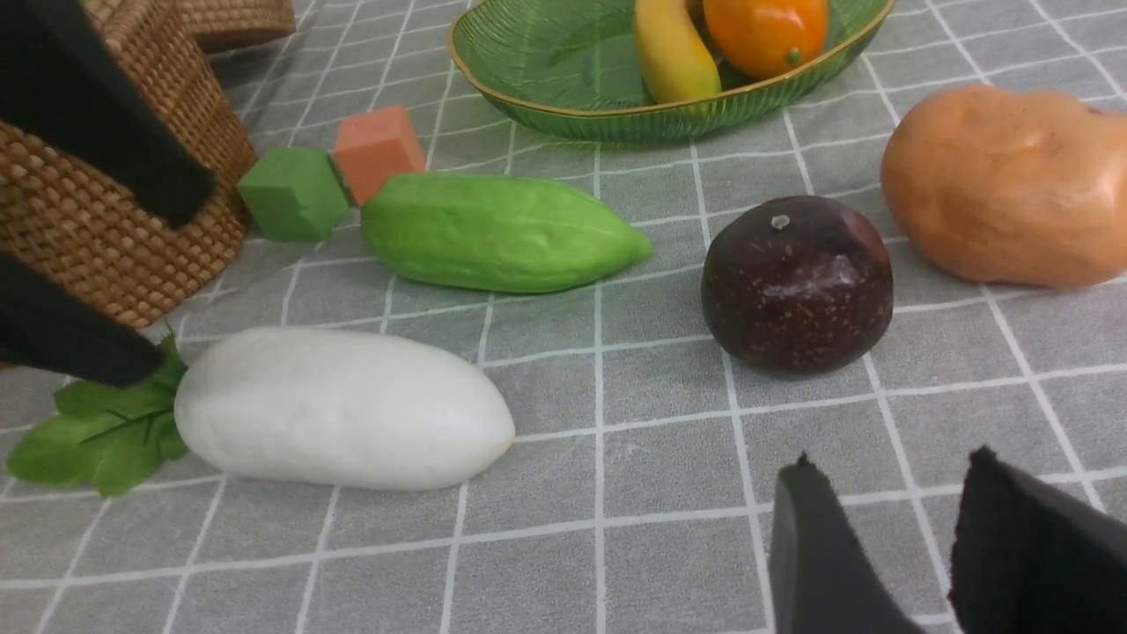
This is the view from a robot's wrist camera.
Q: Starting at the light green cucumber and applying the offset to the dark fruit near (796, 280) twice, on which side of the dark fruit near (796, 280) do you land, right or left?
A: right
Q: If the light green cucumber and the dark fruit near (796, 280) are sorted by x with reverse=True, which ends up last, the dark fruit near (796, 280) or the light green cucumber?
A: the light green cucumber
Q: Moving straight from the camera at a steady speed, which of the orange cube near (377, 151) or the dark fruit near (796, 280) would be reached later?
A: the orange cube
Q: If a grayscale depth render shows close things white and distant things black, which would be blacker, the dark fruit near (796, 280) or the orange cube near (377, 151)?
A: the orange cube
